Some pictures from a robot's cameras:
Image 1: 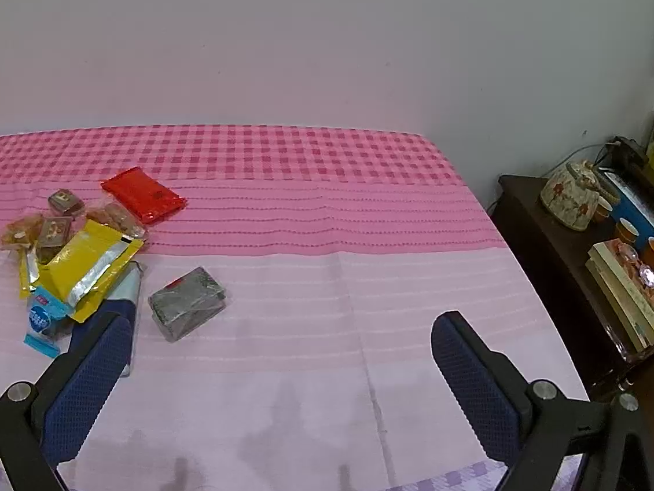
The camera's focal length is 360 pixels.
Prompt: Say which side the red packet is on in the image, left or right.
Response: Left.

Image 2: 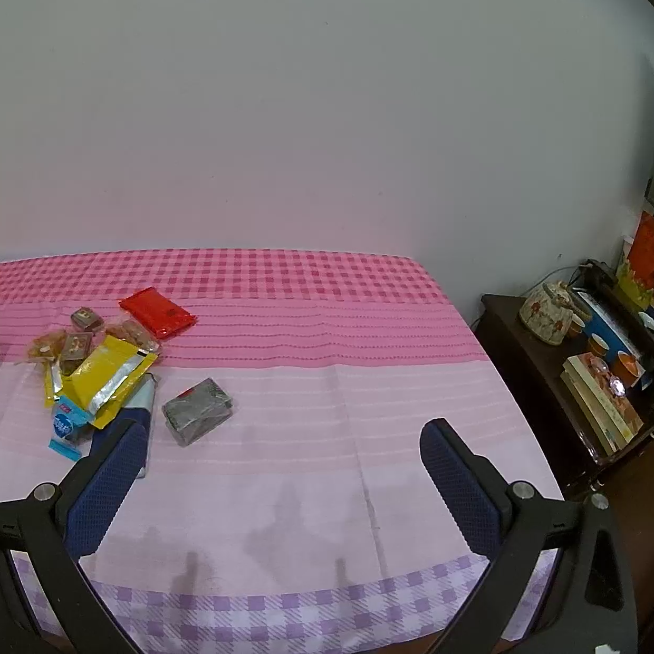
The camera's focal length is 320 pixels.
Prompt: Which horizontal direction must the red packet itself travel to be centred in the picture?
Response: Right.

